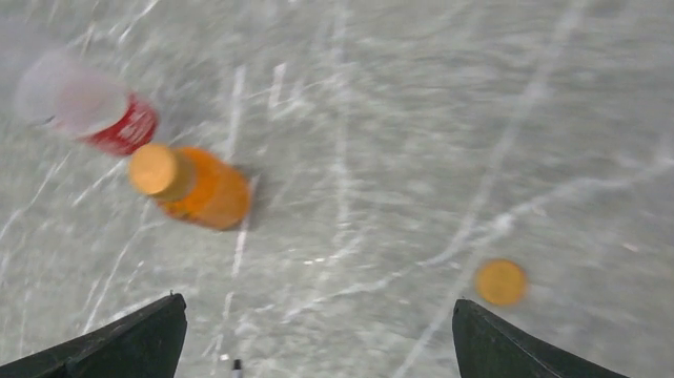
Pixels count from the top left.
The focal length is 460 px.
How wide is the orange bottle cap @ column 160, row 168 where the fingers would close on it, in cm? 4.6 centimeters
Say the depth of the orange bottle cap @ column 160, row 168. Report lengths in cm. 32.7 centimeters
